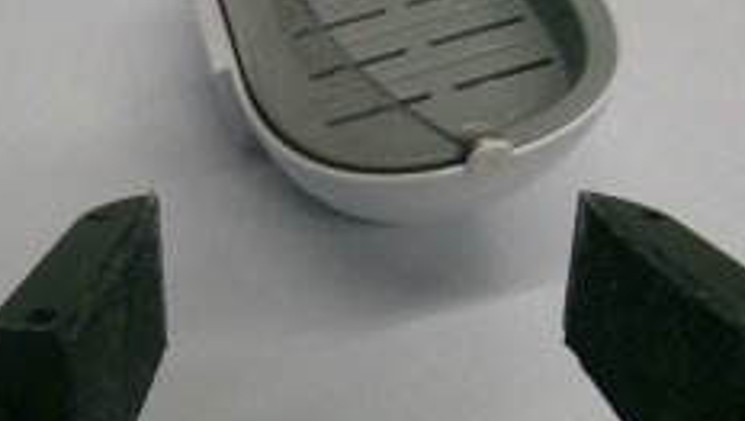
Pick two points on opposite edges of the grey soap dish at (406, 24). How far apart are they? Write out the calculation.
Real span ≈ 10.0 cm
Edges: (201, 4), (616, 55)
Span in pixels = sqrt((616 - 201)^2 + (55 - 4)^2) = 418 px
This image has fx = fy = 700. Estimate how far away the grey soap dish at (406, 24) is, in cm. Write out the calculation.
Depth = focal length * real span / span in pixels = 700 * 10.0 / 418 = 16.7 cm
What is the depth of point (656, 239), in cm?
8.7
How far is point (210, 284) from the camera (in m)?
0.167
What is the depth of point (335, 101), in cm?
14.9
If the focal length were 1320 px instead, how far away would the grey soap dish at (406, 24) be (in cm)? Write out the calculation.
Depth = focal length * real span / span in pixels = 1320 * 10.0 / 418 = 31.6 cm
